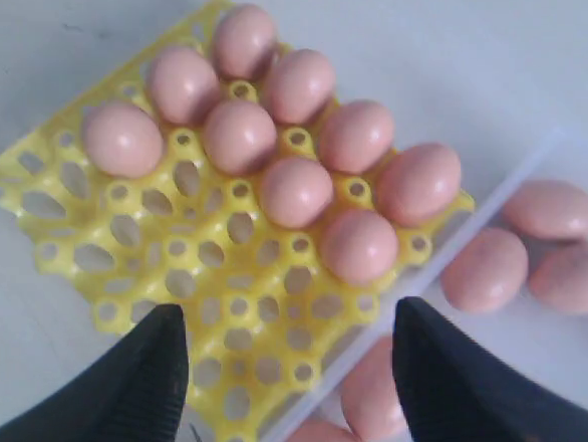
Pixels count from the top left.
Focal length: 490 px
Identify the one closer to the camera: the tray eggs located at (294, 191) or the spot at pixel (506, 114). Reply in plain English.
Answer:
Between the tray eggs located at (294, 191) and the spot at pixel (506, 114), the one more in the foreground is the tray eggs located at (294, 191).
